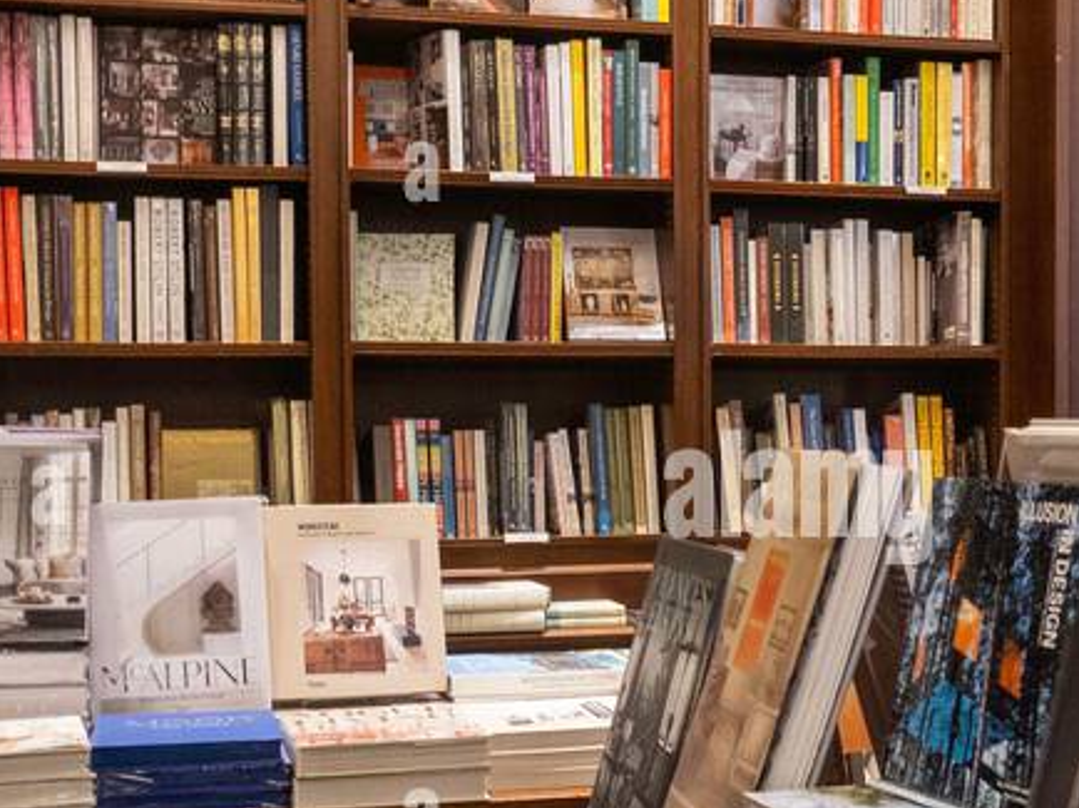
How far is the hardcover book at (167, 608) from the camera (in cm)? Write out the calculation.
Opposite edges: (178, 499), (178, 713)
Real size: about 26.6 cm
Size in pixels = 713 - 499 = 214 px
Focal length: about 1980 px
Distance from the camera = focal length * real size / size in pixels = 1980 * 26.6 / 214 = 246.1 cm
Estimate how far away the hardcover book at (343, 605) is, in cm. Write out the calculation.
Opposite edges: (354, 504), (354, 703)
Real size: about 25.8 cm
Size in pixels = 703 - 504 = 199 px
Distance from the camera = focal length * real size / size in pixels = 1980 * 25.8 / 199 = 256.7 cm
